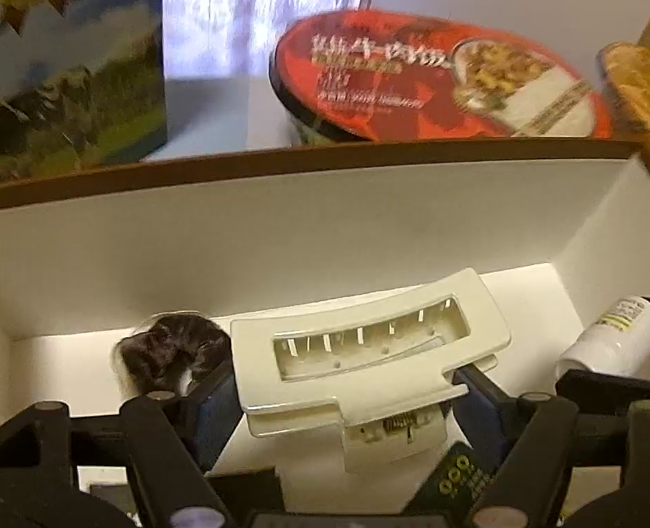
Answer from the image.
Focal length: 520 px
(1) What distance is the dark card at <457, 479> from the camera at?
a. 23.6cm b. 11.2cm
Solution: a
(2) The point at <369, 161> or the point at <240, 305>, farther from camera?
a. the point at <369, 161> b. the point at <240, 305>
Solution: b
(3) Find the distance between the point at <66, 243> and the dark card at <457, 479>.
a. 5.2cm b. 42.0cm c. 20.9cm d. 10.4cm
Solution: c
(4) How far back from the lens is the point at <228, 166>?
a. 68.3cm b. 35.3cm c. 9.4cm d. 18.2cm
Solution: d
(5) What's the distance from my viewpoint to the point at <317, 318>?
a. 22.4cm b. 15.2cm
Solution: b
